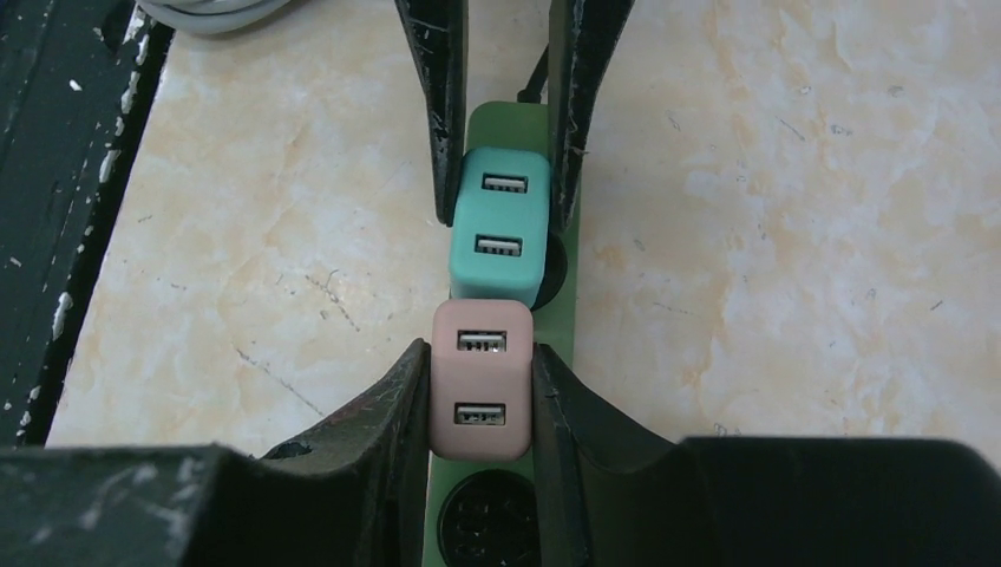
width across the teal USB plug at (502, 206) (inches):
1.0
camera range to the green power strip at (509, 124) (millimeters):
190
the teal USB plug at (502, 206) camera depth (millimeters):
137
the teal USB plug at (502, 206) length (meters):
0.042
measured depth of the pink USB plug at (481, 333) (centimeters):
12.9
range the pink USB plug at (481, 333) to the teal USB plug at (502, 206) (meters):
0.035
